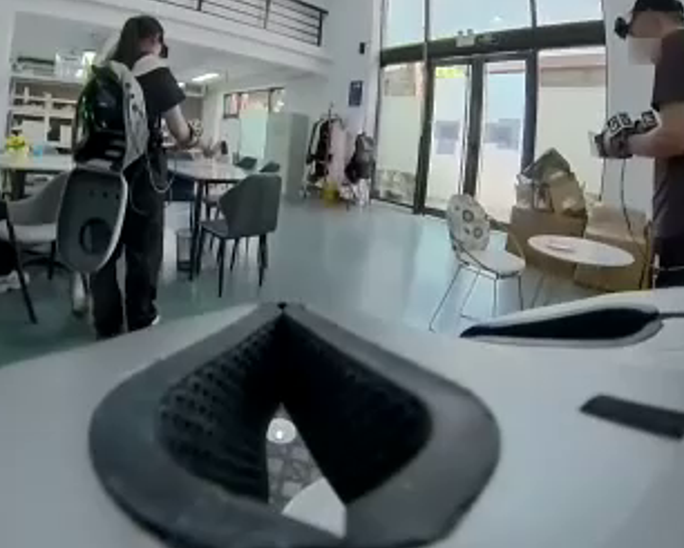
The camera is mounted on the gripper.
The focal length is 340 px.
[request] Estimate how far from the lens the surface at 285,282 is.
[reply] 242.9 centimetres or so.
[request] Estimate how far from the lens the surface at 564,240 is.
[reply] 158.5 centimetres or so.
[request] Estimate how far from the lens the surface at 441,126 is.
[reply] 446.3 centimetres or so.
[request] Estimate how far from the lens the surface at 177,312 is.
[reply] 180.2 centimetres or so.
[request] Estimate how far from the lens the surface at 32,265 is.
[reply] 172.0 centimetres or so.
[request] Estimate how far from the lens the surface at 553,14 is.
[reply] 300.0 centimetres or so.
